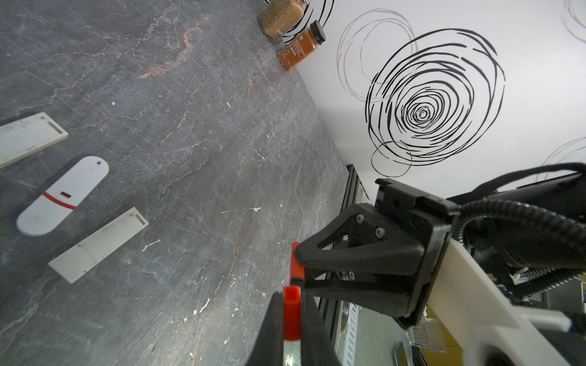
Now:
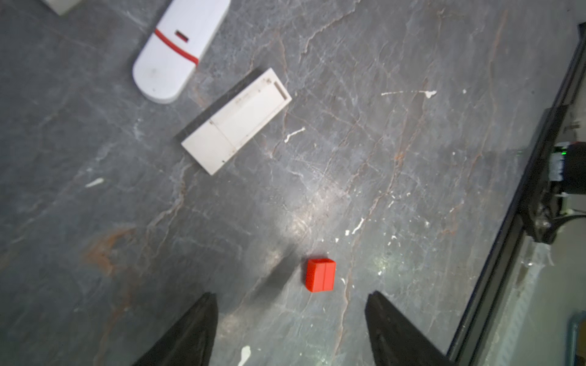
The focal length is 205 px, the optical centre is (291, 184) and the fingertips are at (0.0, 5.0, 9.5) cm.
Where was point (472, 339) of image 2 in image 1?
out of view
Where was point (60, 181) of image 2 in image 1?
out of view
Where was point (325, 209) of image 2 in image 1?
[175, 297]
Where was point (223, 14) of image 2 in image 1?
[101, 179]
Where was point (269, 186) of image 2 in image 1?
[125, 285]
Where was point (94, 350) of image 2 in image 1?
out of view
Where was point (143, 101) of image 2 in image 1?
[18, 235]
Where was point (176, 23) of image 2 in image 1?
[63, 187]
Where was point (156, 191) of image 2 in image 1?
[10, 304]
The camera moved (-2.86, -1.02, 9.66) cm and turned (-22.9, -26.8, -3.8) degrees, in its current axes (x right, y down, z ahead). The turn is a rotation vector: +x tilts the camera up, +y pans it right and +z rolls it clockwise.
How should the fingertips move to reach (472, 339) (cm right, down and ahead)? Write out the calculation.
Same point in image 1: out of view, so can't triangulate
Depth by eye: about 21.7 cm
Right of the camera: about 19.3 cm
Down from the camera: about 15.4 cm
From the fingertips = (right, down, depth) - fingertips = (19.3, 15.4, 21.7) - (0.0, 5.0, 9.5) = (19.3, 10.4, 12.2) cm
Between the fingers? no
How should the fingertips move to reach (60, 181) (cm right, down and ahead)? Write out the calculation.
Same point in image 1: out of view, so can't triangulate
Depth by eye: about 7.6 cm
Right of the camera = (x - centre x) * depth / focal length = (60 - 291) * 7.6 / 205 = -8.6 cm
Down from the camera = (y - centre y) * depth / focal length = (181 - 184) * 7.6 / 205 = -0.1 cm
From the fingertips = (right, down, depth) - fingertips = (-8.6, -0.1, 7.6) - (0.0, 5.0, 9.5) = (-8.6, -5.1, -1.9) cm
Between the fingers? no
